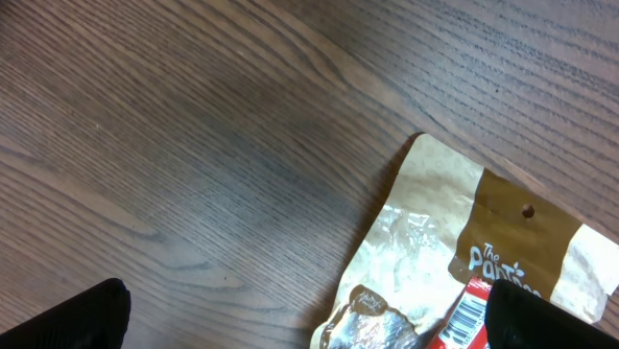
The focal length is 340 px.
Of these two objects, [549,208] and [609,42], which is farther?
[549,208]

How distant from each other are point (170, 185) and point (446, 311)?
18.3 cm

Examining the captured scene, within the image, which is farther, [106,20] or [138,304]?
[138,304]

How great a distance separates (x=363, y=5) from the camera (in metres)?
0.18

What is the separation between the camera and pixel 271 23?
182 millimetres

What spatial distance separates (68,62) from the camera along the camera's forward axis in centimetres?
19.9

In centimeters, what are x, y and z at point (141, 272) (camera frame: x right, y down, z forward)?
(-12.2, 7.1, 24.1)

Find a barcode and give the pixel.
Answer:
[467, 319]

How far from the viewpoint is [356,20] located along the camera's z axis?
0.584 ft

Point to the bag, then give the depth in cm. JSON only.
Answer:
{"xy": [458, 251], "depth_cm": 19.0}

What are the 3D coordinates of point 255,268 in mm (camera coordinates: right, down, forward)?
(-37, 64, 230)

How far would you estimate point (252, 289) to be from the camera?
0.775ft

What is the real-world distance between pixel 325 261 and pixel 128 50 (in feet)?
0.57

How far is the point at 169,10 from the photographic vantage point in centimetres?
18.5

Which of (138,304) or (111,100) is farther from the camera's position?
(138,304)

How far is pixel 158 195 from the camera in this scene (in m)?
0.22

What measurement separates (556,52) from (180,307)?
283 mm

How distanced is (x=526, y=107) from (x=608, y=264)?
0.368 feet

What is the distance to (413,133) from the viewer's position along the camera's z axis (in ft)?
0.63
